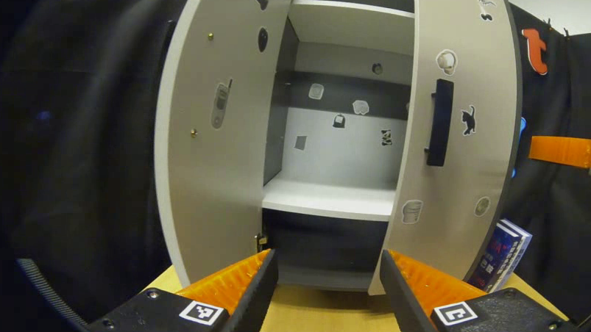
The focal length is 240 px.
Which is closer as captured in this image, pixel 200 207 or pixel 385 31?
pixel 200 207

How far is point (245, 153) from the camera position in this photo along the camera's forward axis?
31.6 cm

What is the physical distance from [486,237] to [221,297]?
0.459m

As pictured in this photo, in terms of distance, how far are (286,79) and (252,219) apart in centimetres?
38.8

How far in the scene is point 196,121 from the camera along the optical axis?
0.182m

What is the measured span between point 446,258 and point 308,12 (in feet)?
2.064

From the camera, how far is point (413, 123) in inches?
11.83

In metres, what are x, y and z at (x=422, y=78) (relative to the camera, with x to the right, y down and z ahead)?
(0.180, -0.144, 0.280)

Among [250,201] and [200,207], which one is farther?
[250,201]

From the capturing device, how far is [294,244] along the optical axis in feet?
1.839

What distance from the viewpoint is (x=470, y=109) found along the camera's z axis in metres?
0.276

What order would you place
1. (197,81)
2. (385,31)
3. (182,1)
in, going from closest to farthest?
(197,81) < (385,31) < (182,1)

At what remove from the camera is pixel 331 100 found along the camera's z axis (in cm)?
61.4

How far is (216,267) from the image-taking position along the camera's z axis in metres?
0.238

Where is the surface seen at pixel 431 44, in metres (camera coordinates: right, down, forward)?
(0.198, -0.208, 0.265)

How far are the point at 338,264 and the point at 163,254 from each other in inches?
26.67

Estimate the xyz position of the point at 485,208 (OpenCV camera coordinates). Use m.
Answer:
(0.327, 0.094, 0.309)

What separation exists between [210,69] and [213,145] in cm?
8.2

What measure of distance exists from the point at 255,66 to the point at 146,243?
0.753 meters

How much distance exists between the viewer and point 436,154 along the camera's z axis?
11.71 inches

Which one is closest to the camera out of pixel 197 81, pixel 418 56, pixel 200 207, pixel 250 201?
pixel 197 81

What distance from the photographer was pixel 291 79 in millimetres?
608

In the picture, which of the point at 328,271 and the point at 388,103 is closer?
the point at 328,271
